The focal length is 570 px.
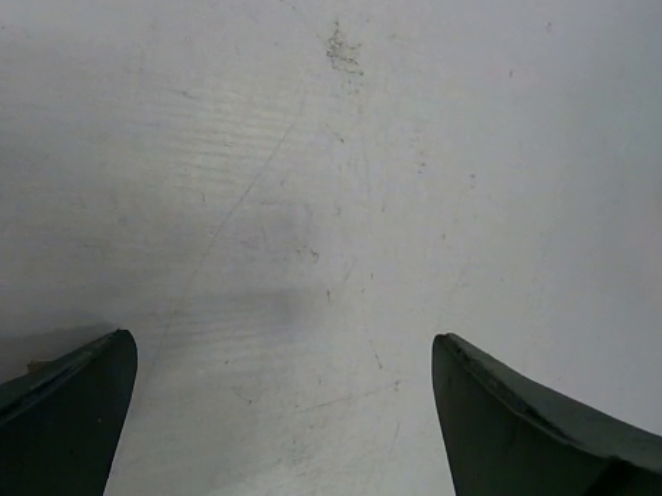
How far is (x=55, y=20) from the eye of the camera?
126 millimetres

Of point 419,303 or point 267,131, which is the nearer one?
point 267,131

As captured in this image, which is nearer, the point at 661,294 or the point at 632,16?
the point at 632,16

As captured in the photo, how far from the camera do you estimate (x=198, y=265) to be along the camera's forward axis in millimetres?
162

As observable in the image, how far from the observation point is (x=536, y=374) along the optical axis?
34.0 cm

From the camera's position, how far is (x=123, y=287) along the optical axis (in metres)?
0.15

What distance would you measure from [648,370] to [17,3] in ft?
1.79

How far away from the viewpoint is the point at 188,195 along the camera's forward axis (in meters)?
0.16

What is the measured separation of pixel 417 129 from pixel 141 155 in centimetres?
11.5

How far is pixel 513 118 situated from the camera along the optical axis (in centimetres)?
27.1

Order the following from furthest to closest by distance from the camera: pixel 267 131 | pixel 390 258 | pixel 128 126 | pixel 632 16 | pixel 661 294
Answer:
pixel 661 294, pixel 632 16, pixel 390 258, pixel 267 131, pixel 128 126

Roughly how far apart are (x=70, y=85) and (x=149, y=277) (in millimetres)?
52

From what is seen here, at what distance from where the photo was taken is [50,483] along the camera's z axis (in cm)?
9.7

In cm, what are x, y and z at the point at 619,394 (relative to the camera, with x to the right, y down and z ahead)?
(23.5, 12.0, 46.2)

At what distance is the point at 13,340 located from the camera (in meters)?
0.13

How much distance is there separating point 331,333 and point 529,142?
14.9 centimetres

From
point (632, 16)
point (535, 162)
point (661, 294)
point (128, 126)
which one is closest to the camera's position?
point (128, 126)

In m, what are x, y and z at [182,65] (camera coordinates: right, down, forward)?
(-0.039, -0.048, 0.149)

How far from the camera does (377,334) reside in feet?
0.74

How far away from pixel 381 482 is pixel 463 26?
0.20 m

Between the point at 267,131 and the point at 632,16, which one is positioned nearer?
the point at 267,131

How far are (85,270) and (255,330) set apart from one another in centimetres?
6.0

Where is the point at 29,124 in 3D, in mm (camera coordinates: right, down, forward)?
(-68, -28, 125)
